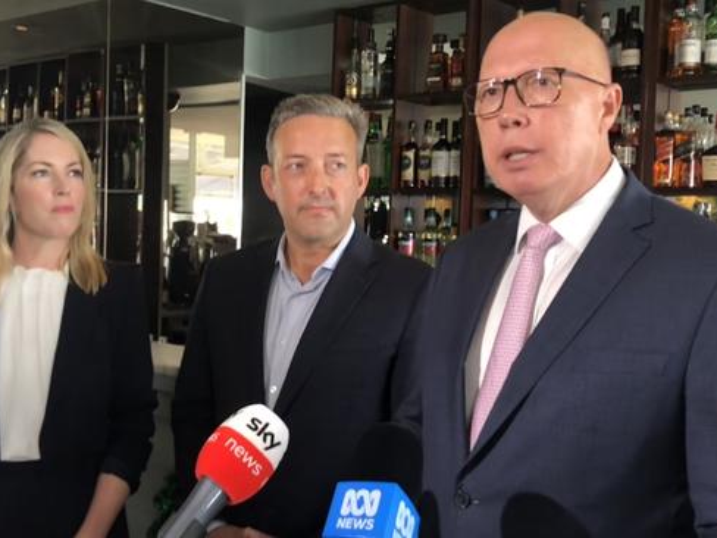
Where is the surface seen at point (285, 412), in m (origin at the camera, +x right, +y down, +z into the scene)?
(-0.12, 0.24, 1.39)

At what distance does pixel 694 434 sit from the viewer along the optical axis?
81 cm

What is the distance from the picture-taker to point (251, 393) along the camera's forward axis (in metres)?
1.45

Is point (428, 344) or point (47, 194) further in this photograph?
point (47, 194)

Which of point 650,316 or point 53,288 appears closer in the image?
point 650,316

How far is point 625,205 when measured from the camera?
3.20 ft

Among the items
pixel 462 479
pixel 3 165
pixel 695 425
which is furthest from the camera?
pixel 3 165

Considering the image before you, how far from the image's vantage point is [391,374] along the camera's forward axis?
1.43 metres

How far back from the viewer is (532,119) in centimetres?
99

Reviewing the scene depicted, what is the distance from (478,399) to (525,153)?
30 centimetres

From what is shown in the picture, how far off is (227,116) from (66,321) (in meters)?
3.55

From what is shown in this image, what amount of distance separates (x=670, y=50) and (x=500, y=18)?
0.82 metres

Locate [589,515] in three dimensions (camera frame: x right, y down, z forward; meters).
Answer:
(0.25, 0.26, 0.88)

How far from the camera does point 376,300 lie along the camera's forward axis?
1.46m

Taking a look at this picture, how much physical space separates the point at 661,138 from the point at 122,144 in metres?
2.85

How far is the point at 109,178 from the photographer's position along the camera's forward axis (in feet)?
15.0

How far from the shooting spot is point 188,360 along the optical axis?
1.56 meters

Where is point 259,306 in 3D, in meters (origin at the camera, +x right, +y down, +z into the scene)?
(-0.18, 0.07, 1.52)

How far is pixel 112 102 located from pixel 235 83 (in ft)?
2.40

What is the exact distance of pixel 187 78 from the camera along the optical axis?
474 cm

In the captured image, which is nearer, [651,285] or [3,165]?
[651,285]

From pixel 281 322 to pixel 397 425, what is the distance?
1.31 ft

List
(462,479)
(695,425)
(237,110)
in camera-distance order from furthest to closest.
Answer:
(237,110)
(462,479)
(695,425)
